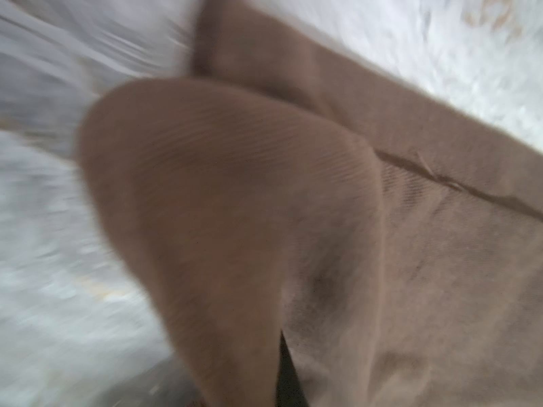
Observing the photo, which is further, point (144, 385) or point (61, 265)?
point (144, 385)

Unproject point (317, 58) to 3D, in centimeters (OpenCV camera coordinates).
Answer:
(1.7, -5.1, 8.8)

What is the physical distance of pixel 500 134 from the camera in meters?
0.108

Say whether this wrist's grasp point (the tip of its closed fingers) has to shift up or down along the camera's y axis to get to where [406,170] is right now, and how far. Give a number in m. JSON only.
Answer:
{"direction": "up", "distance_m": 0.067}

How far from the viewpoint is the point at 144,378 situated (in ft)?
0.359

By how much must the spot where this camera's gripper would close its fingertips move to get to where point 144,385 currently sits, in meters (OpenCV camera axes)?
(-0.059, 0.033, 0.018)

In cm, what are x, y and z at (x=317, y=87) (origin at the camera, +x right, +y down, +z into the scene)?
(1.7, -4.2, 9.0)

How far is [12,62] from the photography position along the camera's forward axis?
0.239 feet

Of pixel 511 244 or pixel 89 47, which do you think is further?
pixel 511 244

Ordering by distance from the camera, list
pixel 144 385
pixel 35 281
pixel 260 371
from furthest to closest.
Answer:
pixel 144 385 → pixel 35 281 → pixel 260 371

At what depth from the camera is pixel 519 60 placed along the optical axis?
0.103m

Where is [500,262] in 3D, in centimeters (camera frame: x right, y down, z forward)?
(11.2, 2.7, 11.8)

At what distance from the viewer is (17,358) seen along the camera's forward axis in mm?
96

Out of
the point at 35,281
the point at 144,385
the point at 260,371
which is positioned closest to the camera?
the point at 260,371

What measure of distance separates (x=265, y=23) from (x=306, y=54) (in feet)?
0.058

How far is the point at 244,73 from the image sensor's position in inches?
3.34

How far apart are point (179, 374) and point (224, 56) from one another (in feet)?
0.452

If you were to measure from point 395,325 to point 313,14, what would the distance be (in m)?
0.133

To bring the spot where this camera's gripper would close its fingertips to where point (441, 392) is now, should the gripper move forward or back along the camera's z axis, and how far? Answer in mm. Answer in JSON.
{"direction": "forward", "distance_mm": 39}

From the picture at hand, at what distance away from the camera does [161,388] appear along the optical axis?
0.369ft

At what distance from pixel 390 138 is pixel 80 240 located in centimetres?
13.5

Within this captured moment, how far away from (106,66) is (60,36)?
0.015 metres

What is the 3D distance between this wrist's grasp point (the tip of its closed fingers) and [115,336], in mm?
68

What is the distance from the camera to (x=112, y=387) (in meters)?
0.108

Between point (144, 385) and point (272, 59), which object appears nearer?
point (272, 59)

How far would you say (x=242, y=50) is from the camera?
0.083 metres

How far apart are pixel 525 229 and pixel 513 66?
0.229 ft
